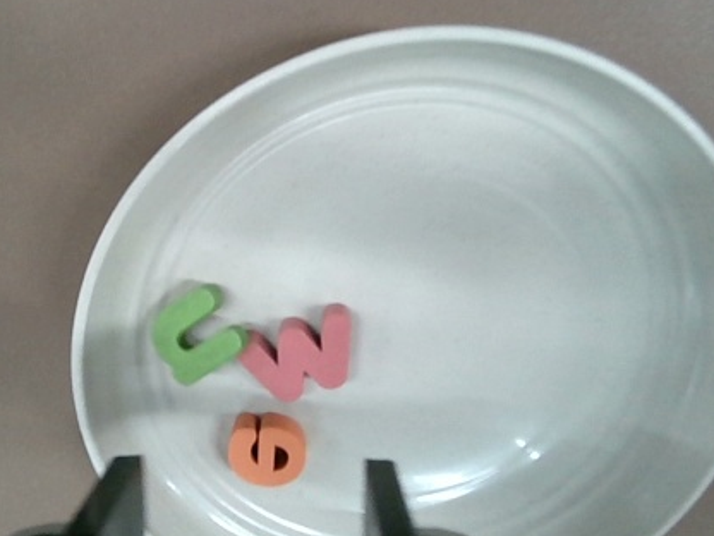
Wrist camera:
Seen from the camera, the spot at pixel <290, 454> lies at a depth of 21.5cm.
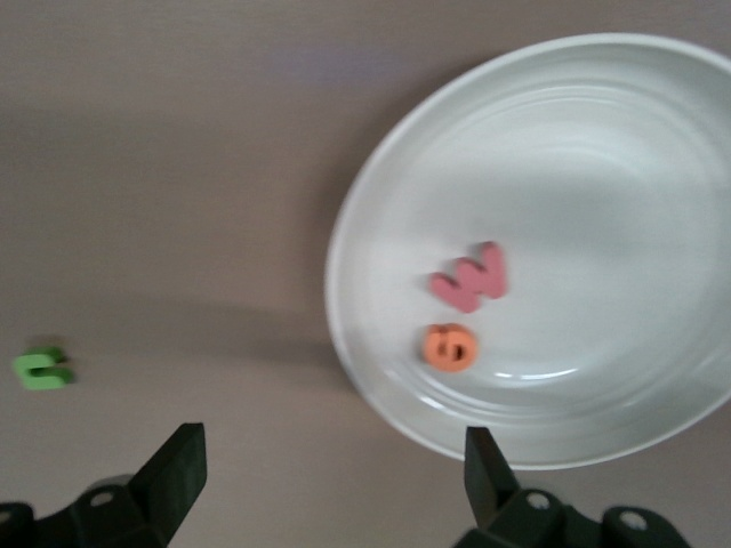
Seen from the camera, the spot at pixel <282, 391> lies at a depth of 24.7cm.
